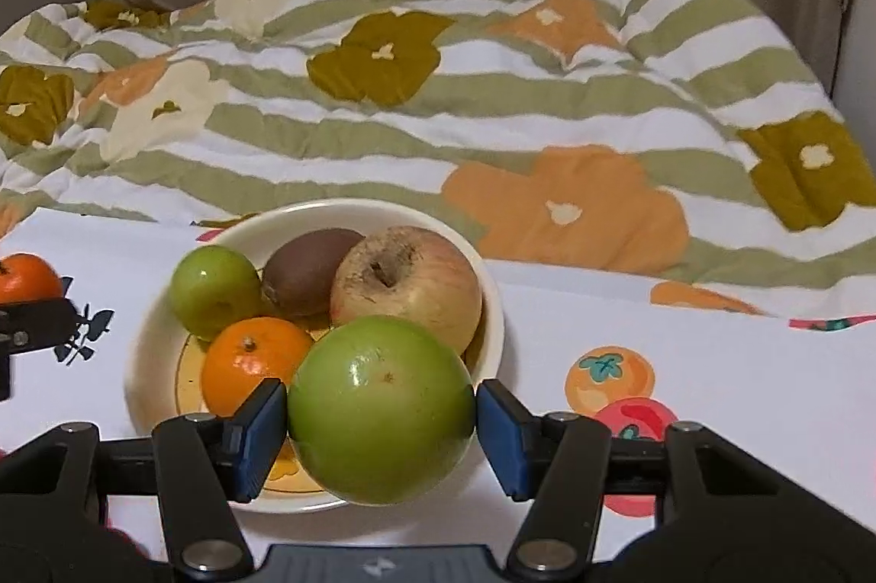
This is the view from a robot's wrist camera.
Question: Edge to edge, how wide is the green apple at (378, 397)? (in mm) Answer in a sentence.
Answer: The true width of the green apple at (378, 397) is 44 millimetres.

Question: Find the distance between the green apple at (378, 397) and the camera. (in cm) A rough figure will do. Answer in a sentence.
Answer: The green apple at (378, 397) appears at a camera distance of 12 centimetres.

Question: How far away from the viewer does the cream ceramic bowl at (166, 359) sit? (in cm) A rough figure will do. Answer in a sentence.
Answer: The cream ceramic bowl at (166, 359) has a depth from the camera of 31 centimetres.

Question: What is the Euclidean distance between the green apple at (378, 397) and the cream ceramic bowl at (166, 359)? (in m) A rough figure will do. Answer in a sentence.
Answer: The estimated distance from the cream ceramic bowl at (166, 359) to the green apple at (378, 397) is 0.22 metres.

